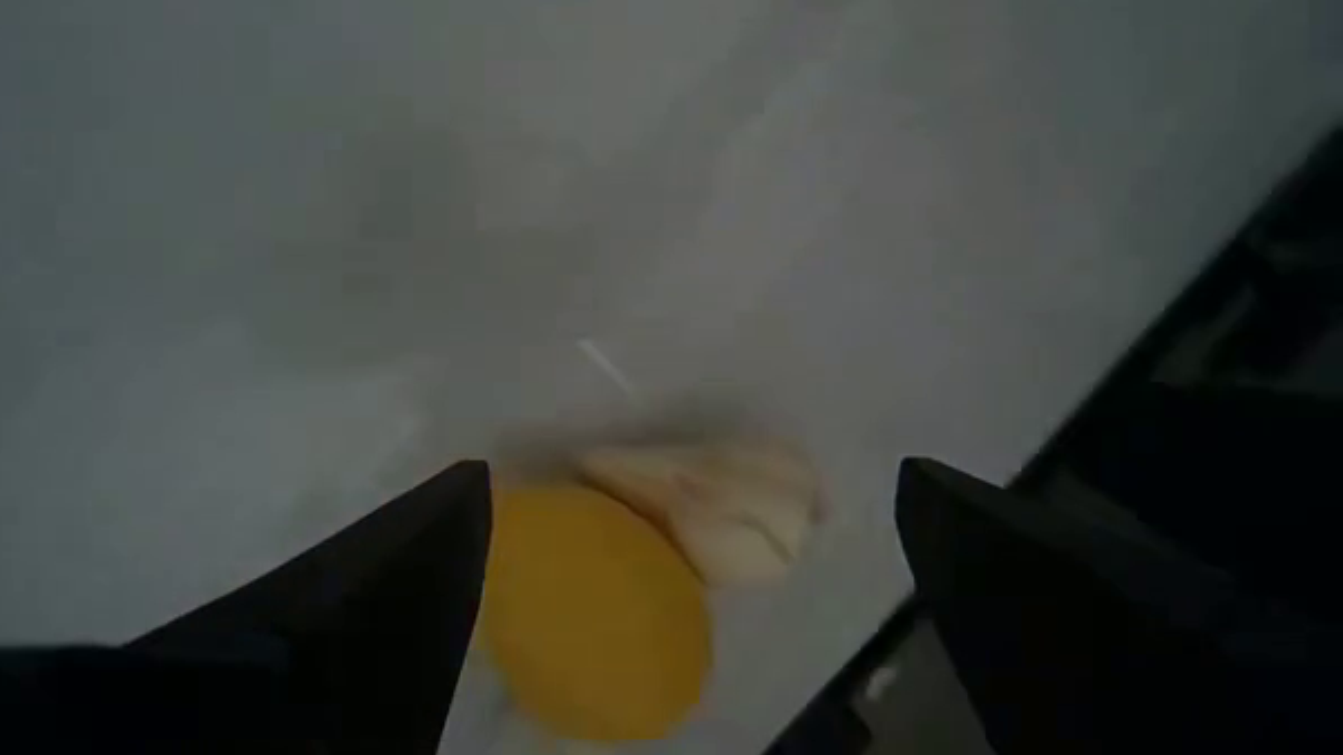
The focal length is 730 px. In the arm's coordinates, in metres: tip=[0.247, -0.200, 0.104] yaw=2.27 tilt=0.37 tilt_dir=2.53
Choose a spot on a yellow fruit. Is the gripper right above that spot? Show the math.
Yellow fruit: pixel (595, 608)
Going straight down, the gripper lands at: (532, 335)
Gap right in the image ~ 0.002 m
Gap up in the image ~ -0.059 m
Image right, in the arm's axes = (cos(yaw), sin(yaw)) = (cos(2.27), sin(2.27)) = (-0.644, 0.765)
Image up, in the arm's axes = (-sin(yaw), cos(yaw)) = (-0.765, -0.644)
Move = gap right * image right + gap up * image up = 0.002 * (-0.644, 0.765) + (-0.059) * (-0.765, -0.644) = (0.044, 0.040) m
New position = tip + move = (0.247, -0.200) + (0.044, 0.040) = (0.291, -0.160) m
Length of the move = sqrt(0.044**2 + 0.040**2) = 0.059 m
Lined up (within 0.02 m)? 0.059 >= 0.02, so no
